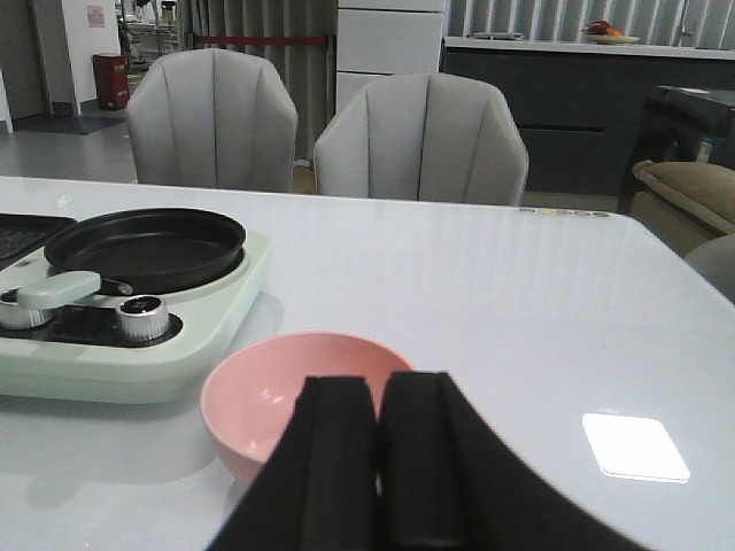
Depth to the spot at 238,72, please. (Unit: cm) Around 173.7cm.
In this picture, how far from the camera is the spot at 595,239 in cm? I'd say 77.9cm.
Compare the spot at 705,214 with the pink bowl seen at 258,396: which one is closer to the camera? The pink bowl seen at 258,396 is nearer the lens.
